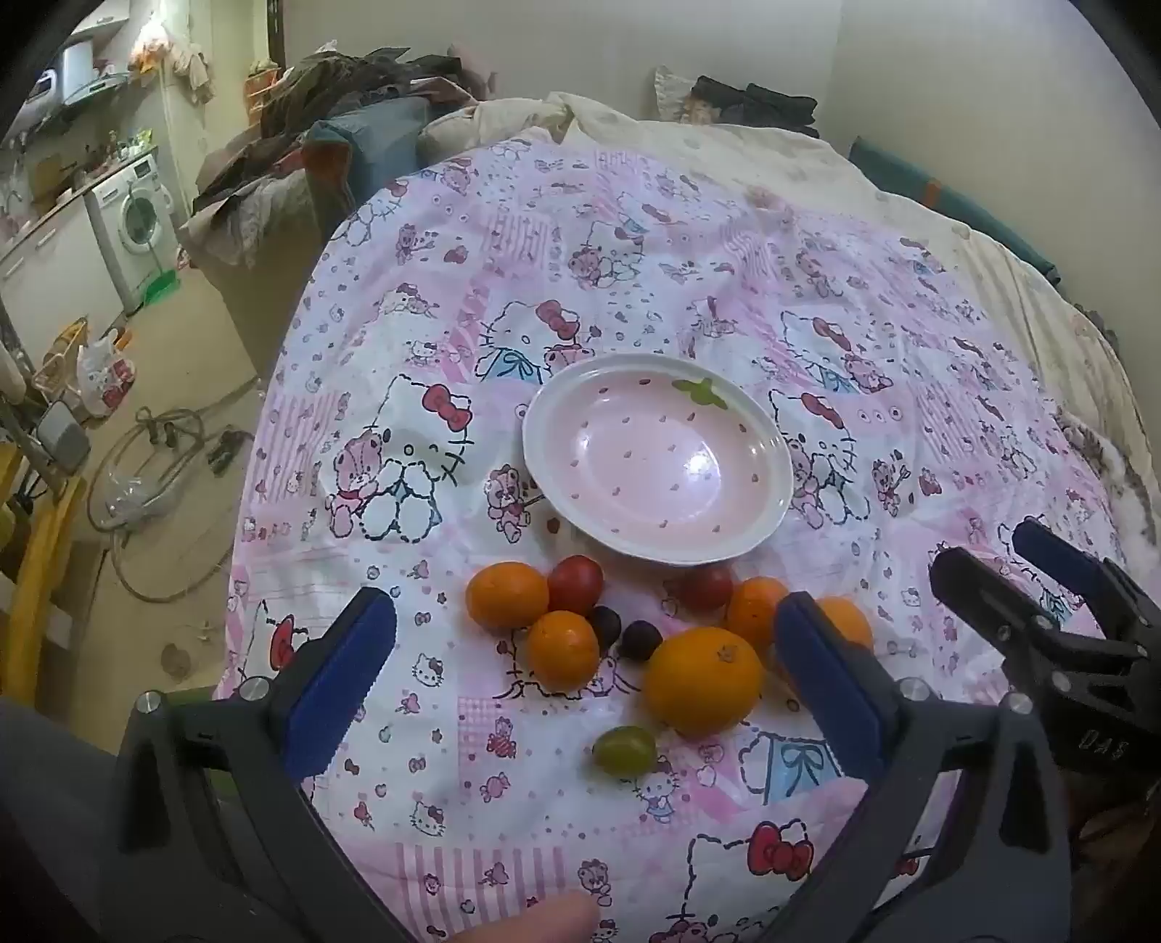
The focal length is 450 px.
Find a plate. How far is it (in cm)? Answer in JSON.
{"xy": [646, 450], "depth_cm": 34.1}
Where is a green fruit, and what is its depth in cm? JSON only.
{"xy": [622, 751], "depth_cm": 18.3}
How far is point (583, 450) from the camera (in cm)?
33.2
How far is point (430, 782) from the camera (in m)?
0.170
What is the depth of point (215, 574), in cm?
69.2
